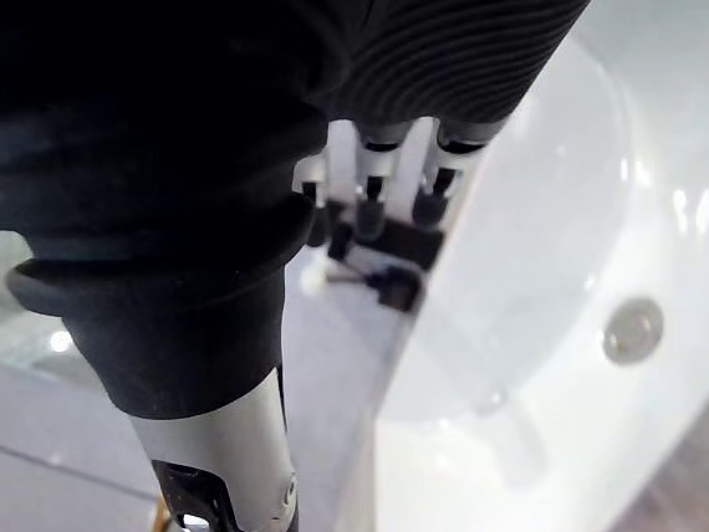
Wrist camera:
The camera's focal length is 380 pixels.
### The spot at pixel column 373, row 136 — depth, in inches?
4.9 inches

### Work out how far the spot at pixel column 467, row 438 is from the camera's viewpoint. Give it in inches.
16.1 inches

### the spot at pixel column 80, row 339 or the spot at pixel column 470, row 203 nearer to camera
the spot at pixel column 80, row 339

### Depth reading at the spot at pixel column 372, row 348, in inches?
21.6 inches

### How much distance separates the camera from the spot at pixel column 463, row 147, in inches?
5.0 inches

